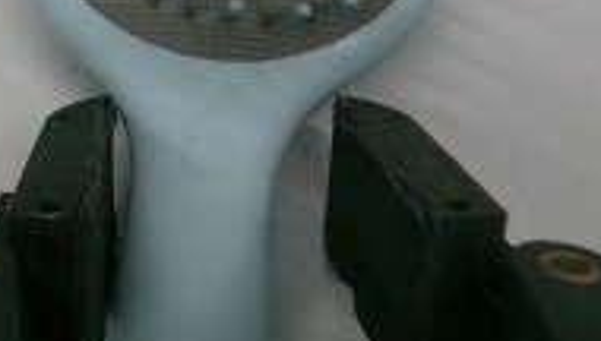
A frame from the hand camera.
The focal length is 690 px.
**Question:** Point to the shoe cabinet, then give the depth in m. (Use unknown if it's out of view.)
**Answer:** unknown

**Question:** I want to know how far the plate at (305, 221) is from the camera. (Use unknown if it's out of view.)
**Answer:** unknown

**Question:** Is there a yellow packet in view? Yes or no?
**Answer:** no

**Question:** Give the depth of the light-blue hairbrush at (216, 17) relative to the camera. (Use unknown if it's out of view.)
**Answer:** 0.088 m

